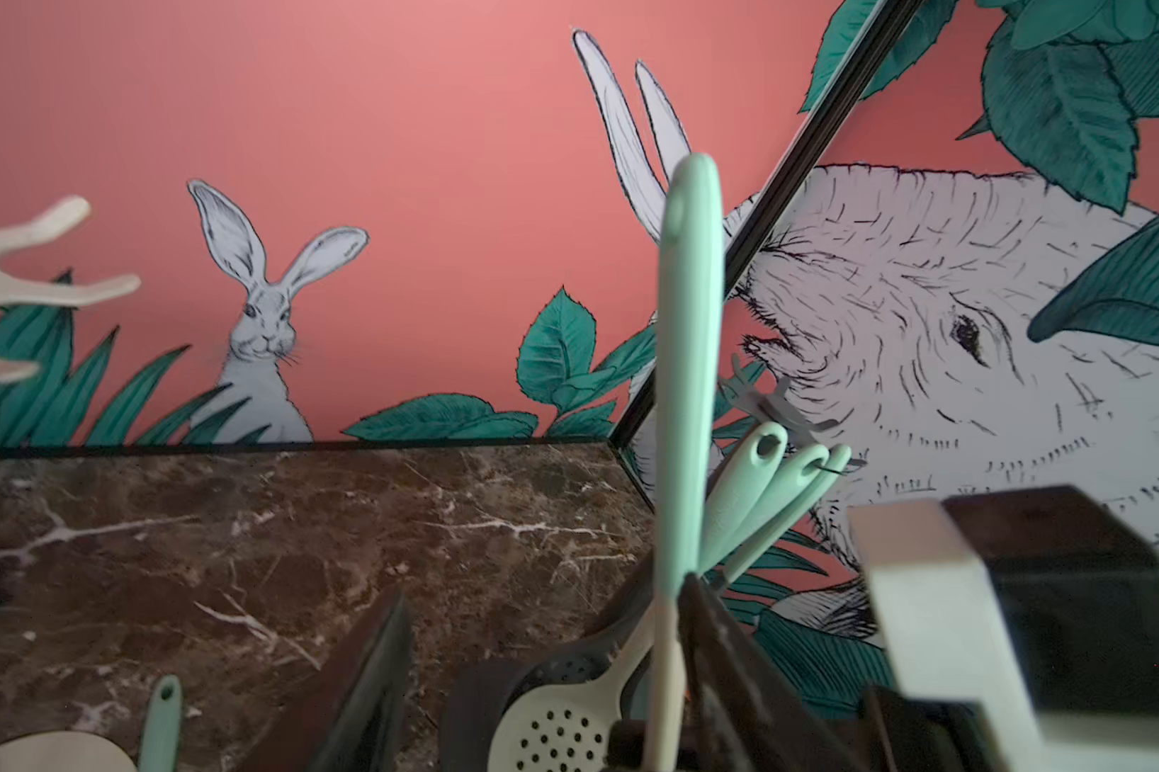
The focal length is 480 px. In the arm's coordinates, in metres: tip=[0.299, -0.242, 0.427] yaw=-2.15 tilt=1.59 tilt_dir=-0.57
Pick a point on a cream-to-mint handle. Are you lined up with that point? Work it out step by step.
Cream-to-mint handle: pixel (158, 729)
Spot straight below the gripper: below the picture
Gap right in the picture ≈ -0.123 m
Gap up in the picture ≈ 0.135 m
Picture right, in the arm's axes = (cos(yaw), sin(yaw)) = (cos(-2.15), sin(-2.15)) = (-0.547, -0.837)
Picture up, in the arm's axes = (-sin(yaw), cos(yaw)) = (0.837, -0.547)
Move = gap right × picture right + gap up × picture up = -0.123 × (-0.547, -0.837) + 0.135 × (0.837, -0.547) = (0.180, 0.029) m
New position = tip + move = (0.299, -0.242) + (0.180, 0.029) = (0.479, -0.213) m
Distance to move = √(0.180² + 0.029²) = 0.182 m
Lined up (within 0.02 m)? 0.182 ≥ 0.02, so no
